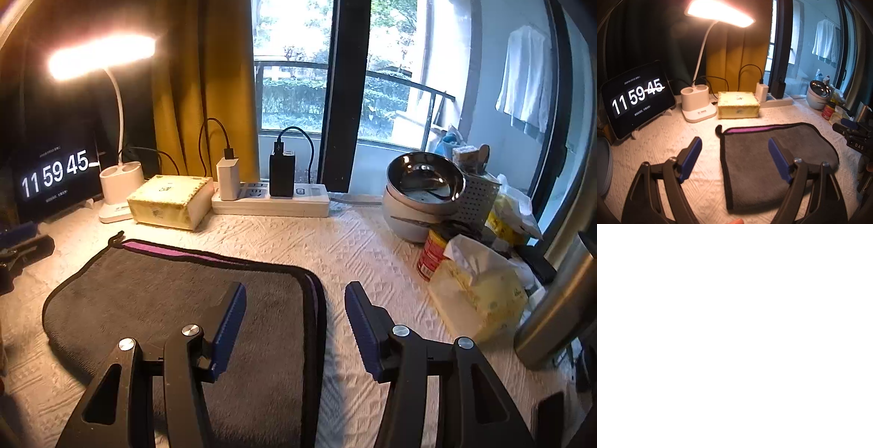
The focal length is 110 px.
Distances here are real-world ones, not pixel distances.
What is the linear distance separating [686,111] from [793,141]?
0.32 m

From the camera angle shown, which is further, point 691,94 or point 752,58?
point 752,58

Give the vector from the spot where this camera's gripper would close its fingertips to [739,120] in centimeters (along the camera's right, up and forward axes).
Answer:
(1.6, 0.7, 17.6)

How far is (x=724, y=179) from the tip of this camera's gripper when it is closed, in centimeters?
9.1

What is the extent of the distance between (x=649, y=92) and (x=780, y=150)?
1.180 ft

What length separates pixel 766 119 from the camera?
32.3 centimetres

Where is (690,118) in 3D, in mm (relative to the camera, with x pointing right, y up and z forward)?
(-123, -21, 281)

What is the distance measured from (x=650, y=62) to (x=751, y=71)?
390 mm

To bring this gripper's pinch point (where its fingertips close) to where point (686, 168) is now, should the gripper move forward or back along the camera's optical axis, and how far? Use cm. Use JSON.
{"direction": "back", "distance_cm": 6.1}

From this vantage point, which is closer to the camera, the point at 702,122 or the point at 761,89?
the point at 702,122

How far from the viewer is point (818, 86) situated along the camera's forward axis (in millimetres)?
374

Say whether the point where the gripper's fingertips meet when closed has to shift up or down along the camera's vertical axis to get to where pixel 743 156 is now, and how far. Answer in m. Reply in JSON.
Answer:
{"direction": "down", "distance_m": 0.056}

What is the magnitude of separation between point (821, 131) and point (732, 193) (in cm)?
35.0

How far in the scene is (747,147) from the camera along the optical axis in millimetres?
221

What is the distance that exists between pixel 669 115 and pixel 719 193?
0.903ft

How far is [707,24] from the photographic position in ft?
0.84

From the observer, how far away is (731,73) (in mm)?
377

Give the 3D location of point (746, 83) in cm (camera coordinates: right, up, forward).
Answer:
(4.7, 11.0, 41.0)

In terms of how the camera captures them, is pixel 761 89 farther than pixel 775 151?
Yes

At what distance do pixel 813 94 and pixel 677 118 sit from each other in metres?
0.53

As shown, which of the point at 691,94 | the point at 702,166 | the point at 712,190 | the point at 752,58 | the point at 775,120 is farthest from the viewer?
the point at 752,58

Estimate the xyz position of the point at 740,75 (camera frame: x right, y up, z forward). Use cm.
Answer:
(2.5, 13.9, 39.2)

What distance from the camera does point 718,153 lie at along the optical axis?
0.692 feet

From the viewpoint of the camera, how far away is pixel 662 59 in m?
0.27

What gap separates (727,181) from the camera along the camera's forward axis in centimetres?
13.4

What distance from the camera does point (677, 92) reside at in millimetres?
371

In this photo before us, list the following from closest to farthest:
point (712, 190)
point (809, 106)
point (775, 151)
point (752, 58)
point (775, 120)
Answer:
1. point (775, 151)
2. point (712, 190)
3. point (775, 120)
4. point (752, 58)
5. point (809, 106)
